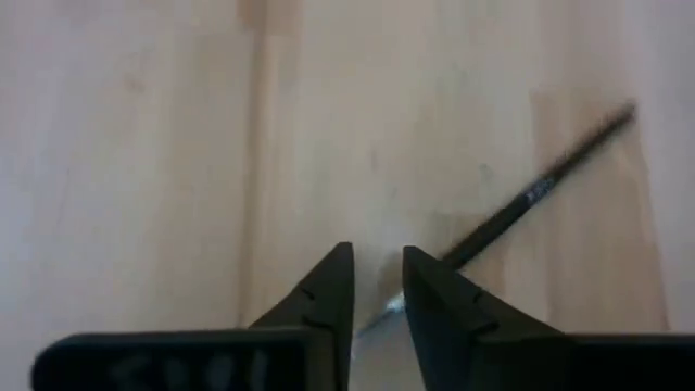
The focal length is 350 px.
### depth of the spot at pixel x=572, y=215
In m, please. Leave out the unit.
0.127

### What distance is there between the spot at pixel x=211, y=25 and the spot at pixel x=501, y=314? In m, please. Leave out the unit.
0.131

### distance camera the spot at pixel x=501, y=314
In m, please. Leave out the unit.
0.065

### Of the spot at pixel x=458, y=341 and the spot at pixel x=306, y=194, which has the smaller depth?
spot at pixel x=458, y=341

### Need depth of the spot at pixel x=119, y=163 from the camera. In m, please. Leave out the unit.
0.114

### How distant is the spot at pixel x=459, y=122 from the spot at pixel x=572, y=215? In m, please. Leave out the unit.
0.053

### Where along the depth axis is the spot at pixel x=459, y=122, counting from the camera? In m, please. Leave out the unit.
0.129

